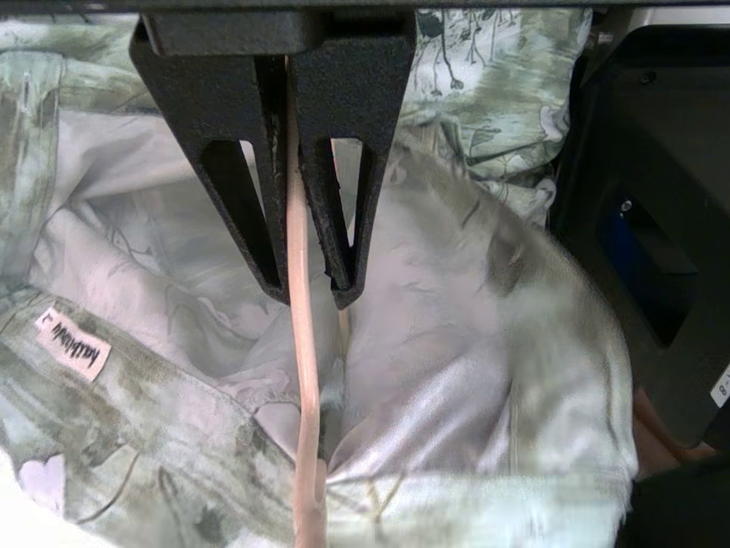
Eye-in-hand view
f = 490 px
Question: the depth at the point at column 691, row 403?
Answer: around 0.294 meters

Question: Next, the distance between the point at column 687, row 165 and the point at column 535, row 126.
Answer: around 0.101 meters

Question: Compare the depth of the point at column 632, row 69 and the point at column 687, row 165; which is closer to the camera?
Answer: the point at column 687, row 165

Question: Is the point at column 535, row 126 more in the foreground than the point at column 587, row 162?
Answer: yes

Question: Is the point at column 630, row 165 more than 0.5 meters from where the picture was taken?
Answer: no

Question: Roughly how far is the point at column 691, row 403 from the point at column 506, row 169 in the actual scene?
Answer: around 0.194 meters

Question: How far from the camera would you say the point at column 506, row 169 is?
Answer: around 0.369 meters

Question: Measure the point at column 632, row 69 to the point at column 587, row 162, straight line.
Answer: around 0.080 meters

